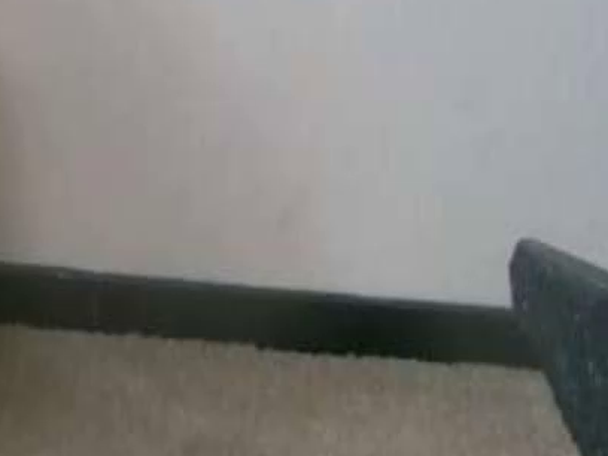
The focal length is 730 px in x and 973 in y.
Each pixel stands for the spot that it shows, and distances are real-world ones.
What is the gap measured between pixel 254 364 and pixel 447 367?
0.207 m

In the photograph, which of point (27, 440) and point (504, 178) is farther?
point (504, 178)

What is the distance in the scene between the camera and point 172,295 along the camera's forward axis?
72.3 centimetres

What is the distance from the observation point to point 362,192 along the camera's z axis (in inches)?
28.66

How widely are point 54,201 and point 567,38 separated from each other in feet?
1.586

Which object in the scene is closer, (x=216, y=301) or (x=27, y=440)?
(x=27, y=440)

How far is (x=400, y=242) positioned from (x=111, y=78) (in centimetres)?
31.1

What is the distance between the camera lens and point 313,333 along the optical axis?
0.764 meters

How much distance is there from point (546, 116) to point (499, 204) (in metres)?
0.074

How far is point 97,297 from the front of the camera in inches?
27.92

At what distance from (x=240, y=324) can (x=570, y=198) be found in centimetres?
33.1

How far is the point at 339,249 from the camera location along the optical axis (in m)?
0.746

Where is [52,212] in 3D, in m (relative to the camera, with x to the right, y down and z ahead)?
(-0.245, -0.012, 0.678)

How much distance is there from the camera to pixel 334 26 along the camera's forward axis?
666 mm

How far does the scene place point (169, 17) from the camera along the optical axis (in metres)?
0.634

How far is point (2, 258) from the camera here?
2.240 ft

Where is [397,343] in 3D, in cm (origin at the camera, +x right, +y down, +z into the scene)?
(9.2, 9.0, 78.5)

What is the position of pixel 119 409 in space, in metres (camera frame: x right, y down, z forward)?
(-0.171, 0.127, 0.652)

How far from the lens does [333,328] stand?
0.767 m

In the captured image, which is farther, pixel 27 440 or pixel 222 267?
pixel 222 267

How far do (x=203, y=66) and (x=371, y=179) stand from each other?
0.184m
